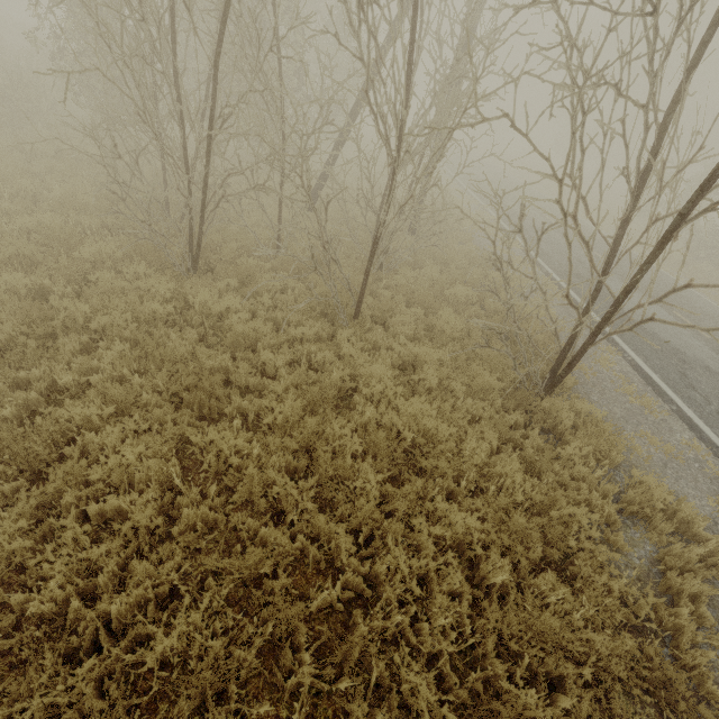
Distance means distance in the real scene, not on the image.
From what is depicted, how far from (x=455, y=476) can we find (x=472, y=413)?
1.33 meters

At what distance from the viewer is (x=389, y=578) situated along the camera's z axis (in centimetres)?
373

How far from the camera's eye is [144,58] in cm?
493

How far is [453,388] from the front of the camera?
20.6 feet

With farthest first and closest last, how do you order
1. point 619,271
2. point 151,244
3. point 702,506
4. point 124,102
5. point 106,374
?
point 619,271 > point 124,102 > point 151,244 > point 702,506 > point 106,374

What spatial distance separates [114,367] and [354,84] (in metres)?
20.4

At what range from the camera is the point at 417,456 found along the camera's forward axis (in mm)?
4918

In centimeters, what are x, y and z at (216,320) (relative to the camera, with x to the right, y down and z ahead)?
(-277, -75, 695)

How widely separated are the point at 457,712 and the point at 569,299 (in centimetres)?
424

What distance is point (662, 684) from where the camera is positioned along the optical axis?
11.7ft

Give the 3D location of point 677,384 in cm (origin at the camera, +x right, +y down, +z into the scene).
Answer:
(727, 58, 821)

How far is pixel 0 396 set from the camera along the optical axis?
4547 mm

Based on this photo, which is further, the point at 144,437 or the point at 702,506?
the point at 702,506

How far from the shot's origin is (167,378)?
200 inches

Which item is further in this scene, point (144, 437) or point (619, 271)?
point (619, 271)

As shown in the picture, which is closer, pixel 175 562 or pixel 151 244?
pixel 175 562

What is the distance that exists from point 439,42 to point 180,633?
10604 mm

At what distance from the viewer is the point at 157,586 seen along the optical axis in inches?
135

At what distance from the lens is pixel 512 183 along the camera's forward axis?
85.9 ft

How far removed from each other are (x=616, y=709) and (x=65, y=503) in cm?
591

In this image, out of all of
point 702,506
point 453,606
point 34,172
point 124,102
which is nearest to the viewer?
point 453,606

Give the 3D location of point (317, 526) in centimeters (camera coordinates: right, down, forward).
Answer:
(-47, 185, 399)

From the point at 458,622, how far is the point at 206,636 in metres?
2.52
